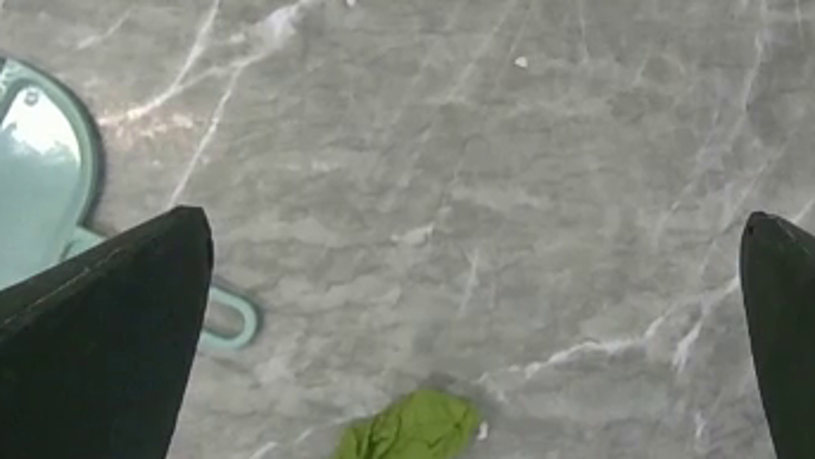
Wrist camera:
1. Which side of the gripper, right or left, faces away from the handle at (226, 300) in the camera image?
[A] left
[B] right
[B]
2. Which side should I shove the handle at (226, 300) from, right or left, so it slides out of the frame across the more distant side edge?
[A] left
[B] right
[A]
